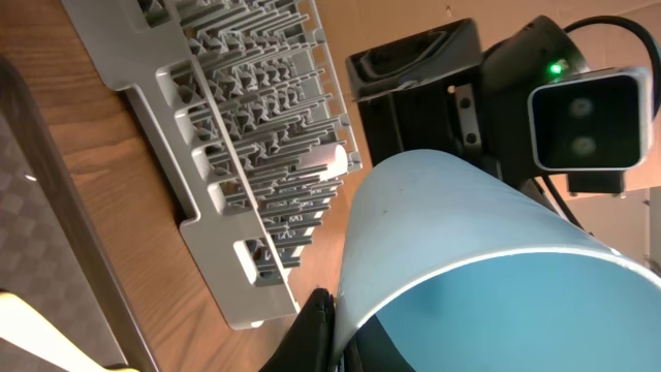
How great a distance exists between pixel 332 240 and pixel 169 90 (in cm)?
57.2

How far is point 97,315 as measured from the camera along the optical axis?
27.6cm

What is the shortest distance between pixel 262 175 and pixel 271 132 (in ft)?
0.286

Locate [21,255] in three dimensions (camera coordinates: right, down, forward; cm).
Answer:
(-22.1, 4.9, 23.5)

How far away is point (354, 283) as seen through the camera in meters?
0.081

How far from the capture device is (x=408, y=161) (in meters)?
0.144

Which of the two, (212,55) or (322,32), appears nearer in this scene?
(212,55)

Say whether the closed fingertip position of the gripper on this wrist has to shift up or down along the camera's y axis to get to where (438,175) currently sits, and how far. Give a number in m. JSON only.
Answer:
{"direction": "up", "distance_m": 0.038}

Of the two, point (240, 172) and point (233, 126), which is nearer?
point (240, 172)

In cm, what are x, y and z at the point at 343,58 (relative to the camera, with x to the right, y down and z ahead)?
(2.5, -31.4, 82.2)

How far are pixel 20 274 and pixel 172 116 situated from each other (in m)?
0.170

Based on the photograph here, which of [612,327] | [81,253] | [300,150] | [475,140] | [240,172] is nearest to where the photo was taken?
[612,327]

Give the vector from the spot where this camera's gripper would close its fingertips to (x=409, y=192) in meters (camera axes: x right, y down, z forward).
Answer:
(0.026, -0.032, 0.014)

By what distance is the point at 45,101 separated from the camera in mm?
271

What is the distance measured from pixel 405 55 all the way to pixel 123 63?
0.278m

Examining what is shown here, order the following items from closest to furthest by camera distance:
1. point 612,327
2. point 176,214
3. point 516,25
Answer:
point 612,327
point 176,214
point 516,25

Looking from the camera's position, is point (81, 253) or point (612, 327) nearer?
point (612, 327)

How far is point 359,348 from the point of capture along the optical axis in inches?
2.43

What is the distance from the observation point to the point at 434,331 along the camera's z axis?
13.3cm

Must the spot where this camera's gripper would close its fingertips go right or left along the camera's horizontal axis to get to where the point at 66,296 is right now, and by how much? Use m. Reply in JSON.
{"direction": "left", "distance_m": 0.205}

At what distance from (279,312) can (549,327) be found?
33.5cm

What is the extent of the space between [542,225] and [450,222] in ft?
0.065

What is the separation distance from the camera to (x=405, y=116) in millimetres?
192

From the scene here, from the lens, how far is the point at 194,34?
444 millimetres

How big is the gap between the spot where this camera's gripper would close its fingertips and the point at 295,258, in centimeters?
37.6

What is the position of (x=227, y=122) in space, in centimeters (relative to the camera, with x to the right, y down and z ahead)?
(-14.7, -8.9, 46.8)

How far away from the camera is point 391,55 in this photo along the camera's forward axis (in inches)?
6.44
